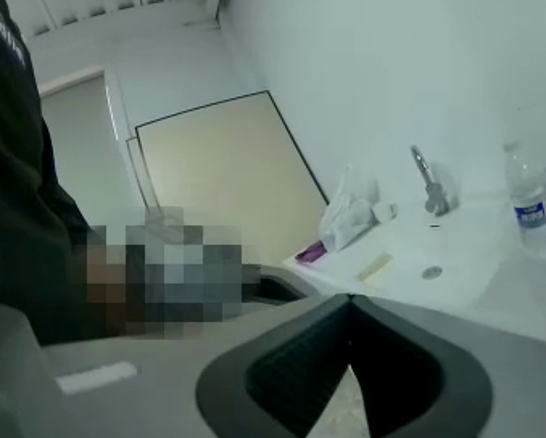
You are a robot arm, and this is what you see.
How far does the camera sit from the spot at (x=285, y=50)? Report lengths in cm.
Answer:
124.5 cm from the camera.
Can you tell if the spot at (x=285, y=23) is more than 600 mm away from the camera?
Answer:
Yes
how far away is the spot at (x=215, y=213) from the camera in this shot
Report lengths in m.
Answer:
The camera is 1.463 m from the spot at (x=215, y=213).
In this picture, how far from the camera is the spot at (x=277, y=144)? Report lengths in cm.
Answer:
Around 161.2 cm.
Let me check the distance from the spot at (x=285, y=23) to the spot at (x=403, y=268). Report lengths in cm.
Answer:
It's about 139.7 cm.
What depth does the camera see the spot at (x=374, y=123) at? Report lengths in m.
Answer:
Roughly 0.874 m.
